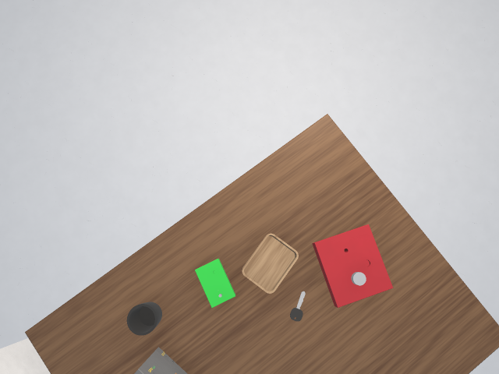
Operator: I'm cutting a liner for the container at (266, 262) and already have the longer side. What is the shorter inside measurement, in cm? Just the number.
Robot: 6.5
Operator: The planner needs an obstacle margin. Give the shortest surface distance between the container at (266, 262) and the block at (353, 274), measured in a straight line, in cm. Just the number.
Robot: 3.6
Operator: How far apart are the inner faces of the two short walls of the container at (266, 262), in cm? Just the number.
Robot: 8.7
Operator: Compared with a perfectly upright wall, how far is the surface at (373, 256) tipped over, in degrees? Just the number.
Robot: 90
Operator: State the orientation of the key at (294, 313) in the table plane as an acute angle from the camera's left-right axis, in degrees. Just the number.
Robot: 70
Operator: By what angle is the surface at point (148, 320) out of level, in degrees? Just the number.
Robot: 2
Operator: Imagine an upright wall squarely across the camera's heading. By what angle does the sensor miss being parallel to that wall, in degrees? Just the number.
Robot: 80
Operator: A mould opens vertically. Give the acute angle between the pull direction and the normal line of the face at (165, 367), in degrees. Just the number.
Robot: 90
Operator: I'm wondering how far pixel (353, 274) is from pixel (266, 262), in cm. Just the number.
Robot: 16.2
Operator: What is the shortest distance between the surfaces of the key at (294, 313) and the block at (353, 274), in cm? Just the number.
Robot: 4.4
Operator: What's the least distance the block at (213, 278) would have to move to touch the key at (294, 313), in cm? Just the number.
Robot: 10.8
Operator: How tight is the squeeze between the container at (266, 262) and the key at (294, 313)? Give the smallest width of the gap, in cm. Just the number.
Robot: 4.5
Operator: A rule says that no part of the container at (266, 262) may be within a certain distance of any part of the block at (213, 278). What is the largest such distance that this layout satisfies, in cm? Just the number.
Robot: 2.9
